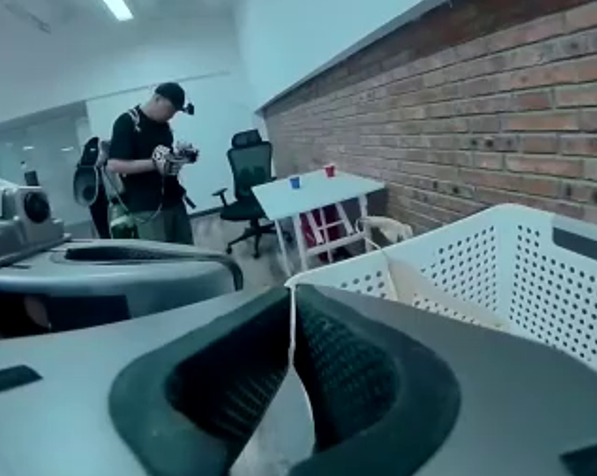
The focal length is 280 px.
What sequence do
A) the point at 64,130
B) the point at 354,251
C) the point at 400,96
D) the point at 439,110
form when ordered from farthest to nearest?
the point at 64,130, the point at 354,251, the point at 400,96, the point at 439,110

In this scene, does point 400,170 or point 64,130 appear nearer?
point 400,170

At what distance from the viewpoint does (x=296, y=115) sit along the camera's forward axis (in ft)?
7.907

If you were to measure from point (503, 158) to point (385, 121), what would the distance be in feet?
2.066

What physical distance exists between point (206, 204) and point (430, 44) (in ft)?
12.277

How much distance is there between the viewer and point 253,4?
6.930 feet

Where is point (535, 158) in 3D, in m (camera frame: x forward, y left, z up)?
(0.633, -0.652, 0.170)

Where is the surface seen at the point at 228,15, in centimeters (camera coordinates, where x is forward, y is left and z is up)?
(313.3, 102.3, 308.4)

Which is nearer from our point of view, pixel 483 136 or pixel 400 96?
pixel 483 136

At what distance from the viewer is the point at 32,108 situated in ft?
9.541

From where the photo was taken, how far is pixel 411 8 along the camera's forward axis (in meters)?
0.644

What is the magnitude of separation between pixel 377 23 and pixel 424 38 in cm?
18.4

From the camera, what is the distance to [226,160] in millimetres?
3902

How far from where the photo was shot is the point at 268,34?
201.3cm

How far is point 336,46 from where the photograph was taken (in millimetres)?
1118

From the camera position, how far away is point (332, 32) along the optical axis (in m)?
1.101

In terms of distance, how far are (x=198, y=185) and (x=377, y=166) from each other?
3.132 m

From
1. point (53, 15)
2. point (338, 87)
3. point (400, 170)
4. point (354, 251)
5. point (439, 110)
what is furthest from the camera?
point (53, 15)

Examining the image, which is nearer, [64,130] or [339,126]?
[339,126]

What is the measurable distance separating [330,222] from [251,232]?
149.1 cm

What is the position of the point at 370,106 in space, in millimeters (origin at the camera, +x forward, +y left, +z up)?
(1291, -368, 642)

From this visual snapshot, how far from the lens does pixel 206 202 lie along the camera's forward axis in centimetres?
403.5

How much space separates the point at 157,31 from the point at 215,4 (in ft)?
3.092
